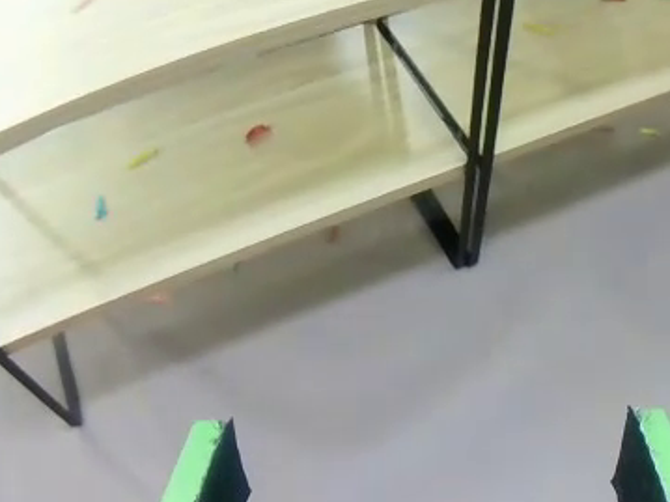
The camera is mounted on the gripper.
### Pixel [379, 267] or pixel [310, 116]: which one is farther away from the camera?
A: pixel [310, 116]
B: pixel [379, 267]
B

### How far apart, point to point, are pixel [310, 116] and pixel [290, 84]?
A: 2.8 cm
B: 4.7 cm
B

### Which is nearer in depth, pixel [316, 292] or pixel [120, 155]?
A: pixel [316, 292]
B: pixel [120, 155]
B

### Range to pixel [265, 446]?
A: 107.8 cm
B: 31.4 cm
C: 16.9 cm
D: 58.2 cm
D

### Distance of pixel [532, 383] from the lens?
A: 39.6 cm
B: 87.1 cm
C: 58.8 cm
C

### i need the depth for pixel [290, 84]
A: 32.9 cm
B: 59.1 cm
B

### How far from pixel [265, 446] is pixel [120, 155]?
A: 18.1 cm
B: 7.5 cm
C: 28.3 cm
D: 11.6 cm
C

